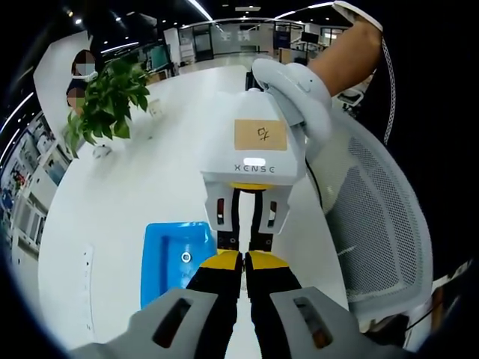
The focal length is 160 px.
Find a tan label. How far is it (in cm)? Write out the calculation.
Location: (253, 134)
Opposite edges: (234, 134), (286, 135)
Size in the image = √((286 − 234)² + (135 − 134)²) = 52 px
Real size ≈ 2.6 cm
Depth = focal length × real size / size in the image = 160 × 2.6 / 52 = 8.0 cm
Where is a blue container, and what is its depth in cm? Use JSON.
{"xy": [177, 247], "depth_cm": 26.4}
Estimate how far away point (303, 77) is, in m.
0.07
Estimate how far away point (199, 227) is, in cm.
24.5
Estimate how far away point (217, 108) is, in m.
0.08
